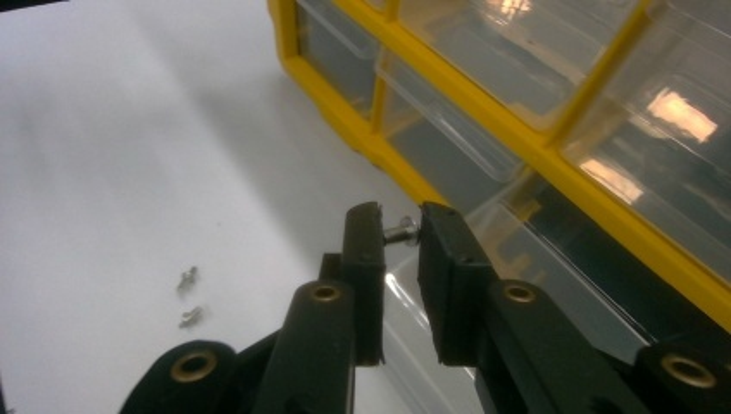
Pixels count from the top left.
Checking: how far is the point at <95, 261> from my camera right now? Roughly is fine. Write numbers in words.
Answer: Two hundred fifty-one millimetres.
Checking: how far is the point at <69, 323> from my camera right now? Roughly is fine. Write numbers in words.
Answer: Two hundred twenty-eight millimetres.
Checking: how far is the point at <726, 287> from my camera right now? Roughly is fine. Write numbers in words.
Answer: One hundred forty-four millimetres.
